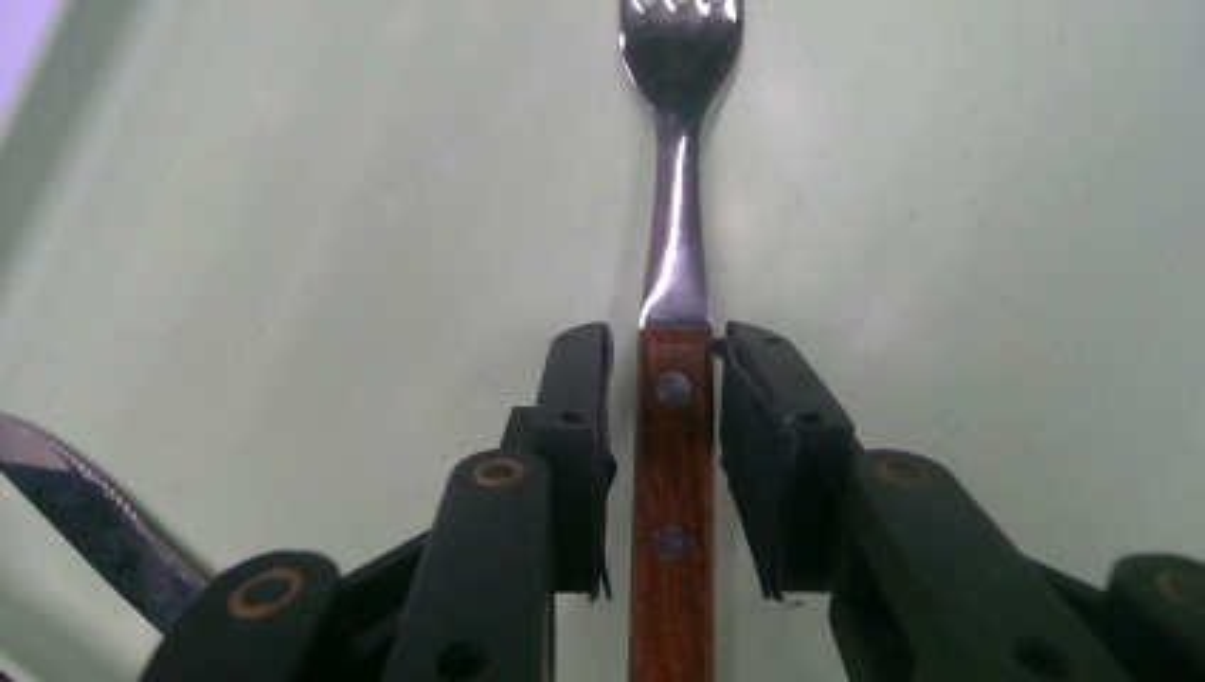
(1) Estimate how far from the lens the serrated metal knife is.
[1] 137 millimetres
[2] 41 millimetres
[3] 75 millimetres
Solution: 1
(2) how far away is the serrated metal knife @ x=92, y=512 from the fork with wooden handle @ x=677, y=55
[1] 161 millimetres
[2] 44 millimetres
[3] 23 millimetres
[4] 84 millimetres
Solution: 1
